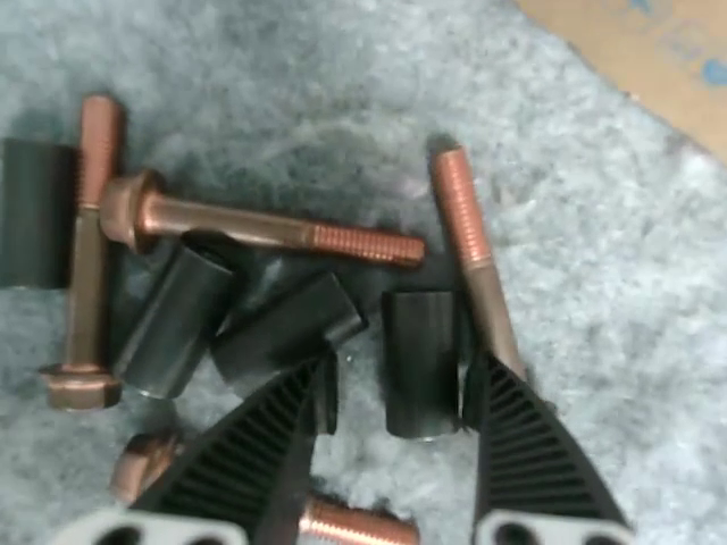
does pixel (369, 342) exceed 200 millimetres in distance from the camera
No.
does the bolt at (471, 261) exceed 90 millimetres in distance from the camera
Yes.
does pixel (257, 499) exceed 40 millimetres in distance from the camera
Yes.
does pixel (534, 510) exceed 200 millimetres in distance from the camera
No.
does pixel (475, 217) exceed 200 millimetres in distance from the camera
No.
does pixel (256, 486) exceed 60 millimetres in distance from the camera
Yes.
